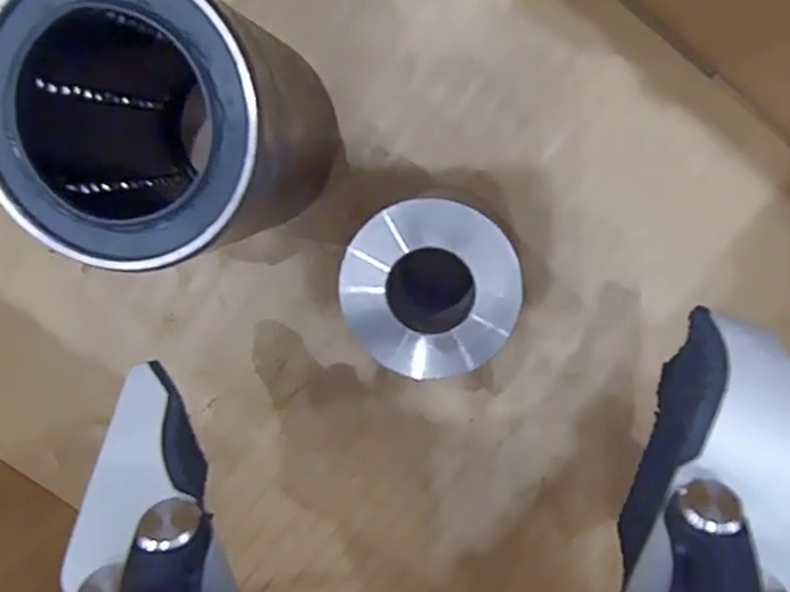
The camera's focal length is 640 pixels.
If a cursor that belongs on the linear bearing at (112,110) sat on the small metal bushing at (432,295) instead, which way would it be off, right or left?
right

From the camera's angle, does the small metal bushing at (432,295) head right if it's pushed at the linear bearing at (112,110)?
no

